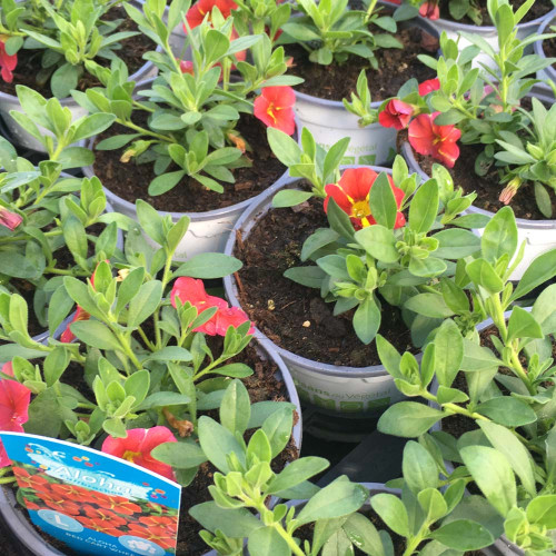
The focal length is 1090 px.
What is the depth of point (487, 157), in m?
0.668
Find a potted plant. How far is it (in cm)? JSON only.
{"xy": [331, 239], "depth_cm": 58.2}
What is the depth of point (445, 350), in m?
0.485
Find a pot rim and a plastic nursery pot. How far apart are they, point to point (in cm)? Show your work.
Pot rim: at (261, 336), depth ≈ 58.3 cm
Plastic nursery pot: at (308, 371), depth ≈ 58.5 cm
Difference in the image plane ≈ 3.2 cm
Depth difference = 58.5 - 58.3 = 0.2 cm
Distance = √(difference in the image plane² + depth difference²) = √(3.2² + 0.2²) = 3.2 cm
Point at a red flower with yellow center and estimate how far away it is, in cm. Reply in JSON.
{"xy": [359, 197], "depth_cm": 58.3}
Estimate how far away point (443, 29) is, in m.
0.770
